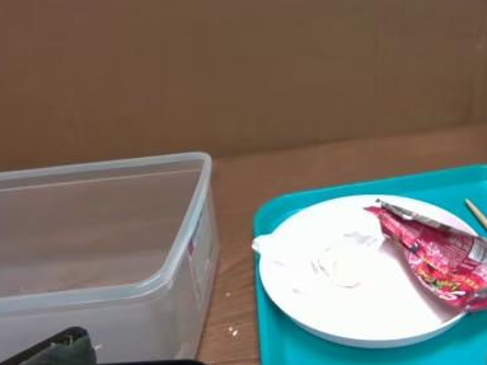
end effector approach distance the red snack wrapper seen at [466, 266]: 187 mm.
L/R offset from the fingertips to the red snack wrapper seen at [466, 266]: Right by 129 mm.
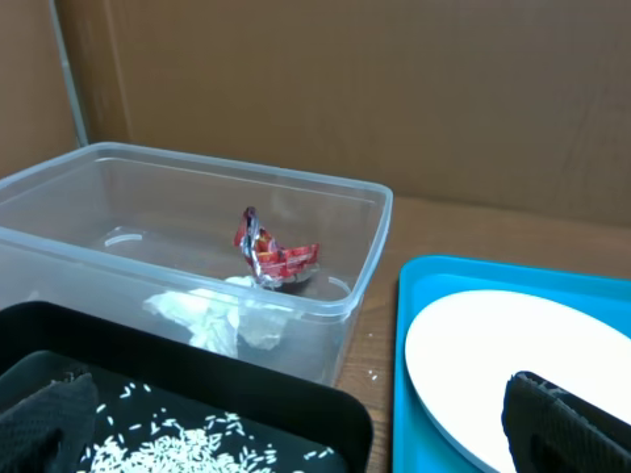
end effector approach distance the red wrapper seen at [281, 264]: 228 mm.
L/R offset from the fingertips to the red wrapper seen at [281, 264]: Left by 16 mm.
